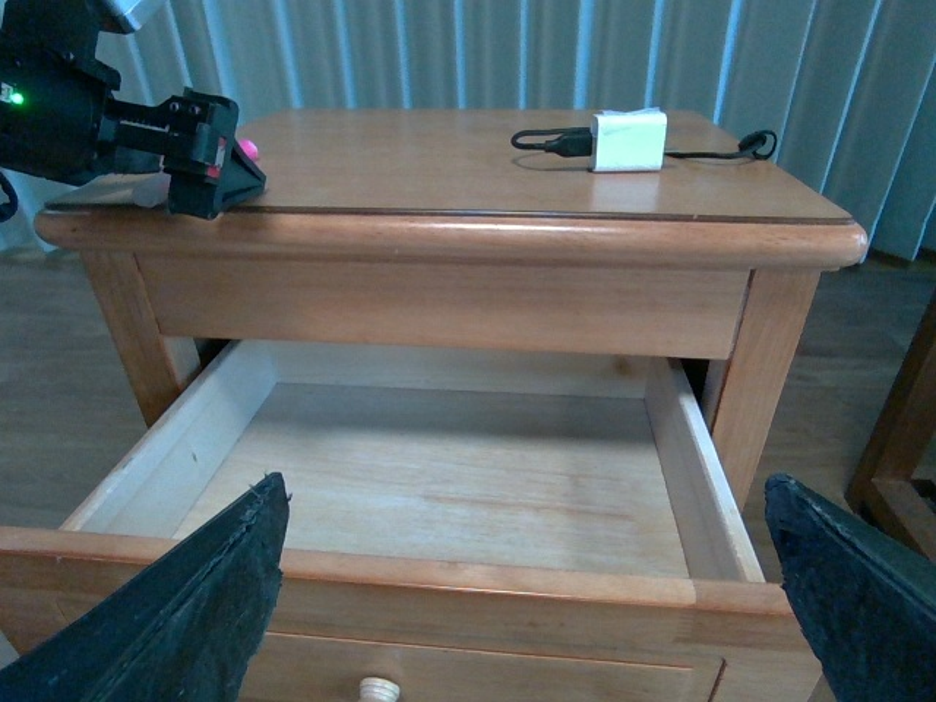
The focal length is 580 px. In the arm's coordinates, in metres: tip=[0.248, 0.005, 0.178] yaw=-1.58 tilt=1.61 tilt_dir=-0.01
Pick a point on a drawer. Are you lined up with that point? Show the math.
Drawer: at (440, 575)
Going straight down, the gripper lands: below the picture
Gap right in the picture ≈ -0.024 m
Gap up in the picture ≈ 0.088 m
Picture right, in the arm's axes = (cos(yaw), sin(yaw)) = (cos(-1.58), sin(-1.58)) = (-0.009, -1.000)
Picture up, in the arm's axes = (-sin(yaw), cos(yaw)) = (1.000, -0.009)
Move = gap right × picture right + gap up × picture up = -0.024 × (-0.009, -1.000) + 0.088 × (1.000, -0.009) = (0.088, 0.023) m
Goal = tip + move = (0.248, 0.005) + (0.088, 0.023) = (0.336, 0.028) m
Distance to move = √(0.088² + 0.023²) = 0.091 m
Lined up (within 0.02 m)? 0.091 ≥ 0.02, so no
